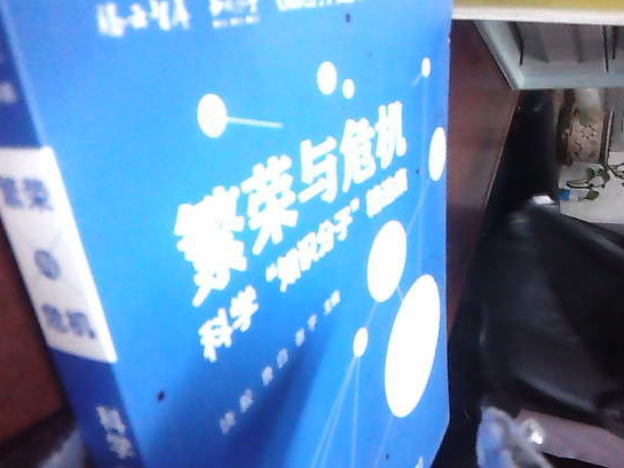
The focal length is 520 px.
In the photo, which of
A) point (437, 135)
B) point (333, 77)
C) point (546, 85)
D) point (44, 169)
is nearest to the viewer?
point (44, 169)

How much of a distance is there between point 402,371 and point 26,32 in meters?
0.156

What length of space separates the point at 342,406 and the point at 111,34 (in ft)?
0.367

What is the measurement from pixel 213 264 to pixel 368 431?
9.8 cm

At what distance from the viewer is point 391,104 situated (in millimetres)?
145

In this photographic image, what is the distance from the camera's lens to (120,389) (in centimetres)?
8.0

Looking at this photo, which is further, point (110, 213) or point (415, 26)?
point (415, 26)

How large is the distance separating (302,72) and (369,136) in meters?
0.035

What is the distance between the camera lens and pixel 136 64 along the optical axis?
7.4cm

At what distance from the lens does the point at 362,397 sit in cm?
15.7

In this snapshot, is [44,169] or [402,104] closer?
[44,169]

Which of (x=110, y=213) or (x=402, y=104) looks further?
(x=402, y=104)

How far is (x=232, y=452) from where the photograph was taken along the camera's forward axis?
0.347ft

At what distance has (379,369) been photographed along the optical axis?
165mm

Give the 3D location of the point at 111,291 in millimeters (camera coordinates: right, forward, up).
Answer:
(-28, 76, -8)

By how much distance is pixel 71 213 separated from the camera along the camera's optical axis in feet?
0.227

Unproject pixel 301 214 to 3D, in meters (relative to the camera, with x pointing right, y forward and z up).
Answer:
(-0.002, 0.114, 0.004)

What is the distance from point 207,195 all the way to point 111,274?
21 millimetres

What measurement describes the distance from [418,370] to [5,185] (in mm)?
162

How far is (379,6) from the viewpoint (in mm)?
131

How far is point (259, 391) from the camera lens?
110mm

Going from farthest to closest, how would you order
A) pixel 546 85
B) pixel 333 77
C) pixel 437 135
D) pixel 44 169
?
pixel 546 85, pixel 437 135, pixel 333 77, pixel 44 169

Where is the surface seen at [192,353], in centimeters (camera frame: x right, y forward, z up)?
(-2.1, 9.1, -2.1)
